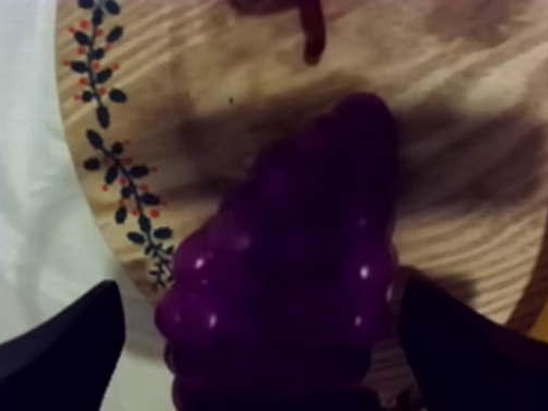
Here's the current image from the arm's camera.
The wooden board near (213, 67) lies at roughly 15 cm from the camera.
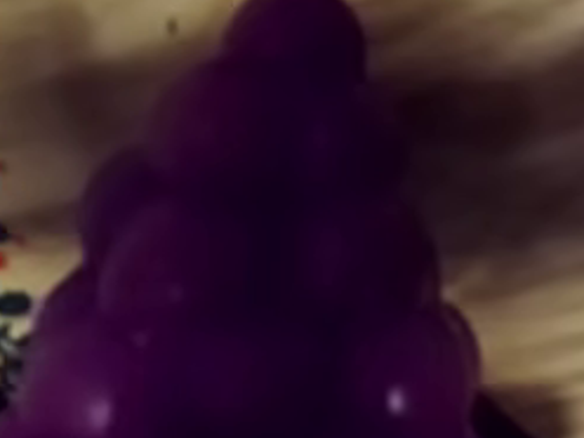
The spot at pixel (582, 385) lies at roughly 16 cm from the camera.
